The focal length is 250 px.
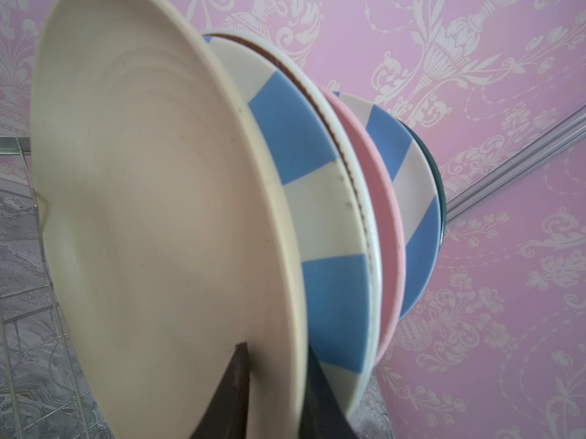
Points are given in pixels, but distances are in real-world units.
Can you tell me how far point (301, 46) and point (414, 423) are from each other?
0.794 meters

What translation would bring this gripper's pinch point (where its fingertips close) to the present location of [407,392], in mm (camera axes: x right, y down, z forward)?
(293, 360, 565)

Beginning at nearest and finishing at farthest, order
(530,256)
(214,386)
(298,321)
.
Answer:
(298,321) < (214,386) < (530,256)

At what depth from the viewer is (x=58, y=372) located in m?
0.315

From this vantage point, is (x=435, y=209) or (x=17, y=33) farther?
(x=17, y=33)

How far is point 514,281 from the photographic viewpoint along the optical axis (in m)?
0.556

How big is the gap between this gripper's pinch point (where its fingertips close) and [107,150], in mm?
123

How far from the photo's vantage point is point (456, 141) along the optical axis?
21.03 inches

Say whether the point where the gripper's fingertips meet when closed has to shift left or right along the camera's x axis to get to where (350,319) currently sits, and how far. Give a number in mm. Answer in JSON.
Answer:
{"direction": "right", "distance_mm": 26}

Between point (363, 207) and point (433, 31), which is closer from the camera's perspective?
point (363, 207)

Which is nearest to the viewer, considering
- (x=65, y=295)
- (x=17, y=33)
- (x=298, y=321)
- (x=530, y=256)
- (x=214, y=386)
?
(x=298, y=321)

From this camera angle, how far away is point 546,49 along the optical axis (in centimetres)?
42.9

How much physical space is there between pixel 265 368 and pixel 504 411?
66.3cm

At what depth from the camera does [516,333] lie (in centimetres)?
53.3

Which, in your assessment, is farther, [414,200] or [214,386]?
[414,200]

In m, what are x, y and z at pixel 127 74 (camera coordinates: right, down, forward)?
(-0.067, -0.055, 0.092)

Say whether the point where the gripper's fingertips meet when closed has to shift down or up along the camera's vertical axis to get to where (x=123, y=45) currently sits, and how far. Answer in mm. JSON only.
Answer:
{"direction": "up", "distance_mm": 109}

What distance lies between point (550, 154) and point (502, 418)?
19.54 inches

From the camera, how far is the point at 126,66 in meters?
0.090

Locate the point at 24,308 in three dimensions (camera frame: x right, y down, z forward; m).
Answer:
(-0.396, 0.123, 0.329)

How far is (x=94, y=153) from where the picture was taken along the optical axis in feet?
0.413

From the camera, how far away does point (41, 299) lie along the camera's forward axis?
0.346 metres

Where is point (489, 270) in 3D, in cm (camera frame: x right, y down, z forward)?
(43.3, 10.5, 59.3)

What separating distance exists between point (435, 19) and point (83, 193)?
47.7cm

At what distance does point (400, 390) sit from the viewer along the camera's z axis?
674 millimetres

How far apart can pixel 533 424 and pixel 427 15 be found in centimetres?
66.5

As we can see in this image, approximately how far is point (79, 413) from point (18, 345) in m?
0.120
